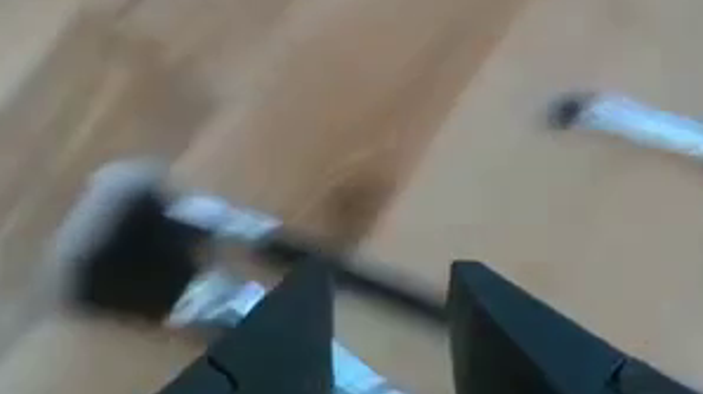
| the surface at <593, 123> z distance from camera | 20 centimeters |
| the surface at <685, 319> depth from viewpoint | 19 centimeters |
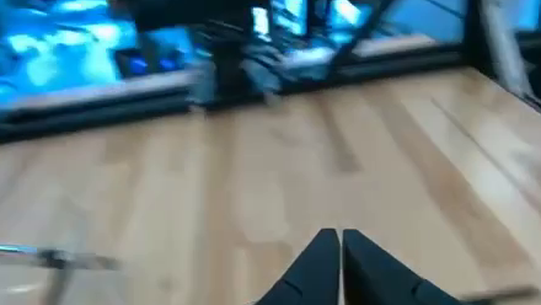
| the surface at <348, 128> z distance from camera | 49 centimeters |
| the surface at <374, 235> depth from viewpoint | 33 centimeters |
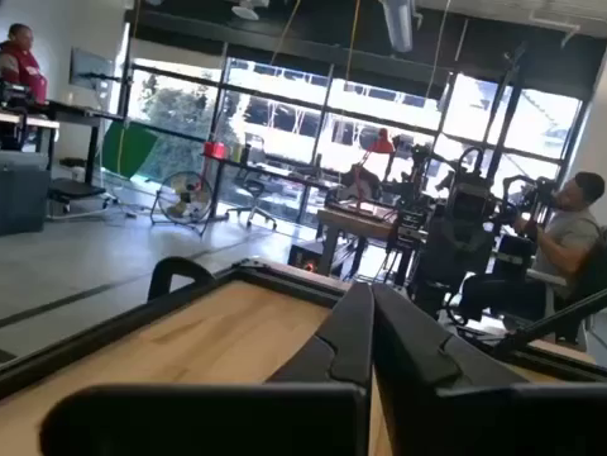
| the surface at <181, 37> z distance from camera | 457 centimeters |
| the surface at <487, 69> depth from viewpoint | 379 centimeters |
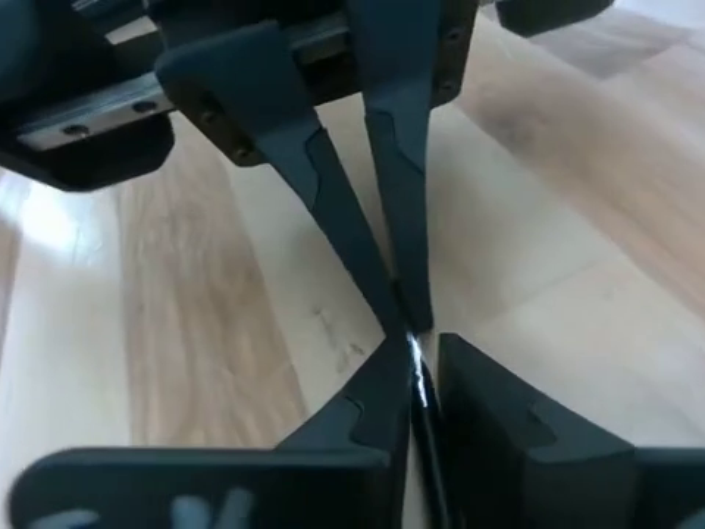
| the surface at <397, 406> z distance from camera | 7 centimeters |
| the surface at <304, 47> depth from viewpoint | 11 centimeters |
